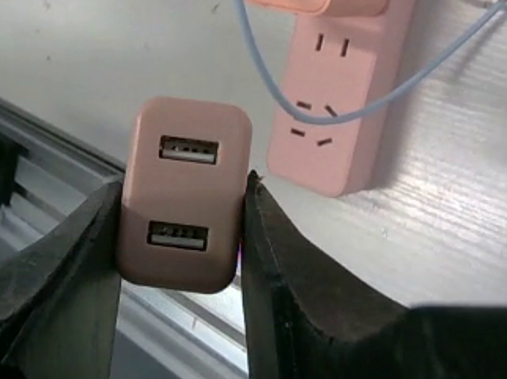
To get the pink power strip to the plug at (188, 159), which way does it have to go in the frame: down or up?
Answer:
down
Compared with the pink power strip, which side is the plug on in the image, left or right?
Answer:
left
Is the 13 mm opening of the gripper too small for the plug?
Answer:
Yes
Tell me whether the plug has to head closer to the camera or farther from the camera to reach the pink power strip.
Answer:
farther
